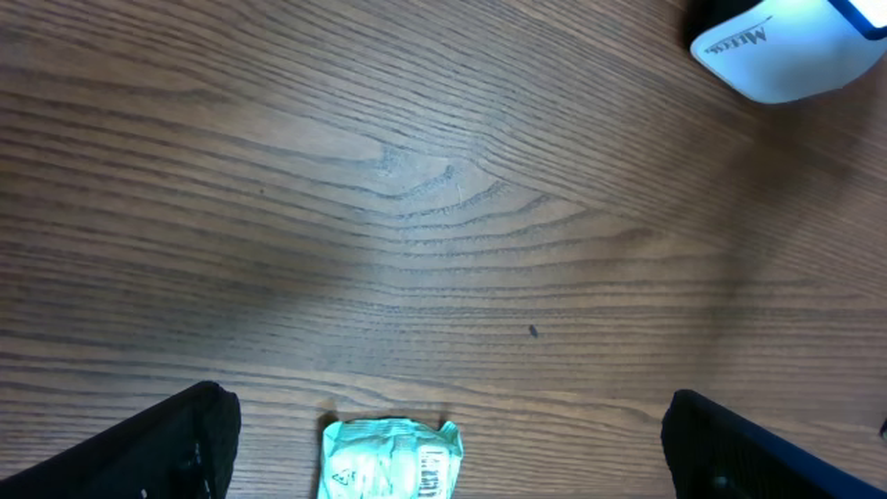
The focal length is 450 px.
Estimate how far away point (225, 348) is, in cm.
21.9
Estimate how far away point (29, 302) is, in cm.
18.9
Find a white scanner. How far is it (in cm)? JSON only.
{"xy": [786, 49], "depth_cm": 24.8}
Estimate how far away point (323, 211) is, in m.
0.224
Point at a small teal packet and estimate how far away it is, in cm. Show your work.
Location: (390, 459)
Edge pixels: (322, 458), (462, 458)
Size in the image = 462 - 322 = 140 px
Physical size ≈ 7.6 cm
Distance from the camera = focal length · physical size / size in the image = 450 · 7.6 / 140 = 24.4 cm
